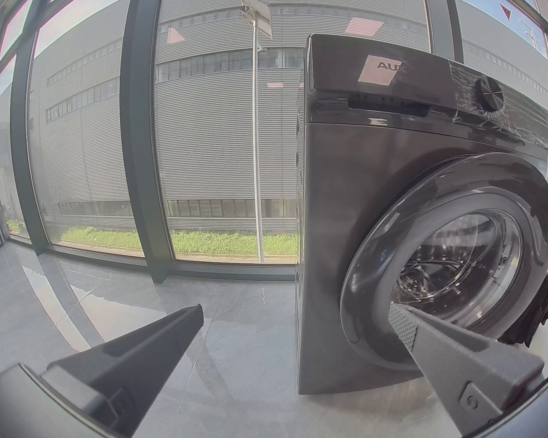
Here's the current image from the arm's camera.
1. If I'm looking through this camera, how far away is the spot at 351,58? Report lengths in millimetres.
183 mm
2. What's the distance to the machine at pixel 415,221 from the camera position? Report lengths in millimetres.
227 mm
3. From the camera's viewpoint, is the spot at 123,256 closer in than the spot at 467,164? (Y/N)
N
4. Estimate the true distance between the spot at 123,256 and the machine at pixel 415,221. Report lengths in millimetres.
1454 mm
5. Estimate how far from the lens the spot at 305,383 is. Report lengths in millimetres.
430 mm
6. Say whether the spot at 327,301 is located less than 600 mm from the camera that shot this. (Y/N)
Y
7. Which is nearer to us in this shot, the spot at 237,367 or the spot at 375,49?
The spot at 375,49
8. Tell me how far it is between the spot at 237,367 and the spot at 327,301. Report lengths in millimetres.
477 mm
